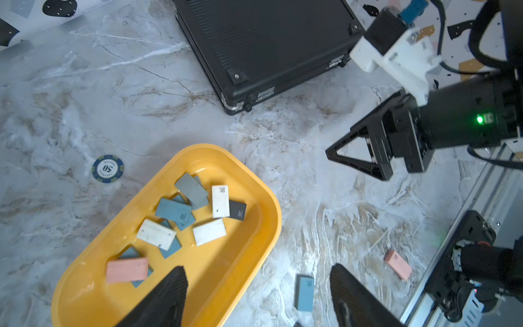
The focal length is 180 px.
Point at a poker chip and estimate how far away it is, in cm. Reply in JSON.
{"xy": [108, 168], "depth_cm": 27.0}
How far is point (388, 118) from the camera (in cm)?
18.3
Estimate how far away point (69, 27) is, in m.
0.31
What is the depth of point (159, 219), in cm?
26.9
